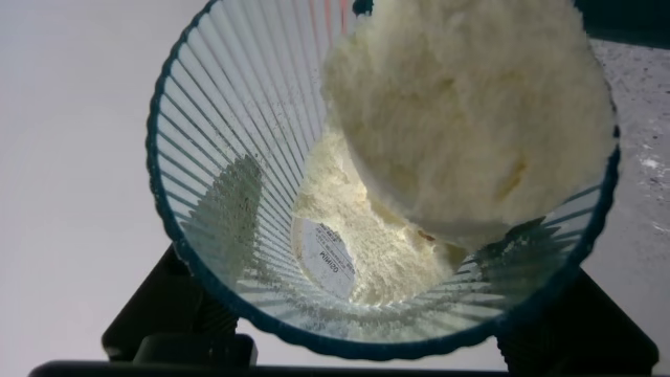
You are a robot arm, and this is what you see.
Check: the spot at pixel x=605, y=275 nearer than 39 in to camera? (yes/no) Answer: Yes
how much deeper in the frame is the spot at pixel x=105, y=229 than the spot at pixel x=623, y=48
Report lengths in inches. Tell me briefly. Answer: The spot at pixel x=105, y=229 sits 8.4 in further back.
For the spot at pixel x=24, y=229 and the spot at pixel x=646, y=247, whose distance to the camera is larger? Tell me briefly. Answer: The spot at pixel x=24, y=229 is the more distant one.
Distance, the spot at pixel x=103, y=22 to the spot at pixel x=81, y=106? Report lengths in inches. Tell me briefly. Answer: It's about 3.6 in.
Let me check the distance from the spot at pixel x=105, y=229 to the spot at pixel x=623, y=48. Report lengths in inches. Tell me briefly. Answer: Around 20.6 in, point to point.
Camera-to-spot at pixel x=103, y=22 range? Report lengths in inches. Tell me briefly. Answer: That's 13.3 in.
Next, the distance between the spot at pixel x=605, y=275 and the spot at pixel x=646, y=247. Report lengths in inches. Tell me briefly. Answer: It's about 7.8 in.
Looking at this photo, what's the depth of the spot at pixel x=81, y=106? Report lengths in inches. Tell me briefly. Answer: Around 14.2 in.
